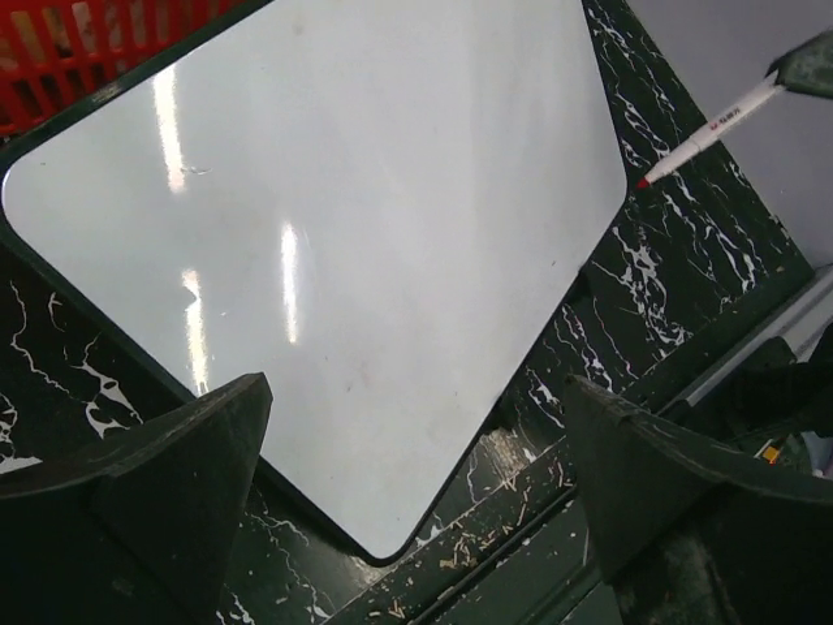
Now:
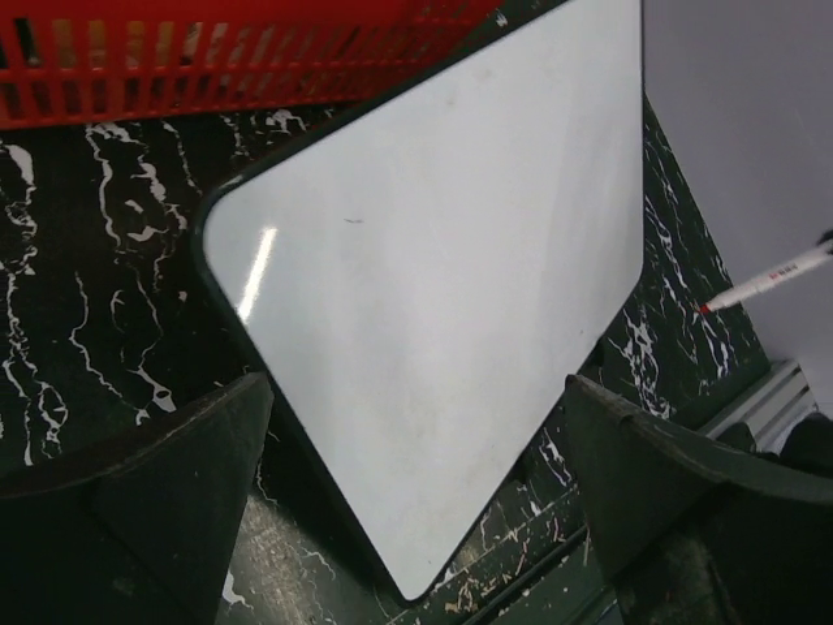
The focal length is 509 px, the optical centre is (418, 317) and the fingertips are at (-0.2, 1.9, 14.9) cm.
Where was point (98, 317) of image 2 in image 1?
[36, 320]
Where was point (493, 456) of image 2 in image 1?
[459, 404]
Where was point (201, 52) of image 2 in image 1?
[75, 41]
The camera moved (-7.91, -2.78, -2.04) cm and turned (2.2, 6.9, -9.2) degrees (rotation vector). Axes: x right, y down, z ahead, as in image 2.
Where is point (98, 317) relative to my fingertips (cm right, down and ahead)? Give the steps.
In image 1: (36, 320)
Lens distortion: small
With the camera's turn undone = (36, 320) rotated by (-2.2, -6.9, 9.2) degrees = (-66, 268)
Shift in x = -66 - 98 = -164 px
Pixels from centre = -66 - 418 = -484 px
Depth = (focal length · move right - pixels from centre · move ahead) / shift = (509 · (-7.91) - (-484) · (-2.04)) / (-164) = (-4026.19 - 987.36) / (-164) = -5013.55 / (-164) = 30.6 cm
Right of the camera ≈ -19.5 cm
Down from the camera ≈ 0.0 cm
Offset = (right, down, depth) - fingertips = (-19.5, 0.0, 30.6) - (-0.2, 1.9, 14.9) = (-19.3, -1.9, 15.7) cm
Between the fingers? no
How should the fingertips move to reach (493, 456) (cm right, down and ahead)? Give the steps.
In image 1: (459, 404)
Lens distortion: small
With the camera's turn undone = (459, 404) rotated by (-2.2, -6.9, 9.2) degrees = (382, 425)
Shift in x = 382 - 493 = -111 px
Pixels from centre = 382 - 418 = -36 px
Depth = (focal length · move right - pixels from centre · move ahead) / shift = (509 · (-7.91) - (-36) · (-2.04)) / (-111) = (-4026.19 - 73.44) / (-111) = -4099.63 / (-111) = 36.9 cm
Right of the camera = (x - centre x) · depth / focal length = (493 - 418) · 36.9 / 509 = 5.4 cm
Down from the camera = (y - centre y) · depth / focal length = (456 - 317) · 36.9 / 509 = 10.1 cm
Offset = (right, down, depth) - fingertips = (5.4, 10.1, 36.9) - (-0.2, 1.9, 14.9) = (5.6, 8.2, 22.0) cm
Between the fingers? no
